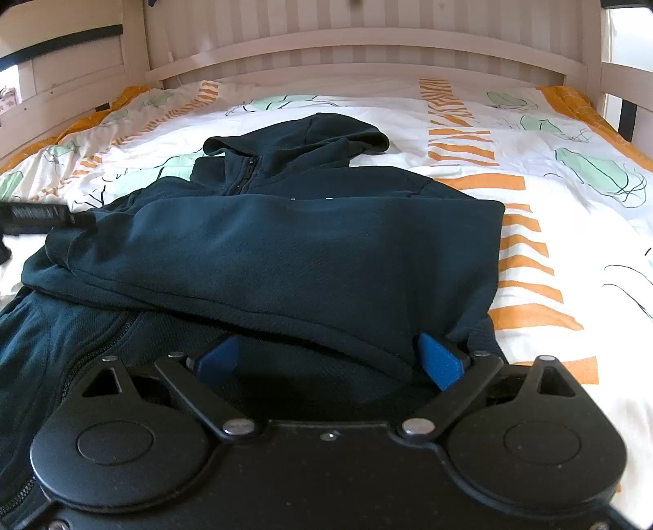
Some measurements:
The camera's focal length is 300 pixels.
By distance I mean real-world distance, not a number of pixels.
est. distance point (323, 131) to point (543, 210)	27.8 cm
point (128, 123) distance from point (511, 356)	108.3 cm
distant one of point (511, 356), point (125, 172)	point (125, 172)
point (311, 45) depth from viewpoint	86.5 cm
est. distance point (200, 164) to point (311, 45)	85.2 cm
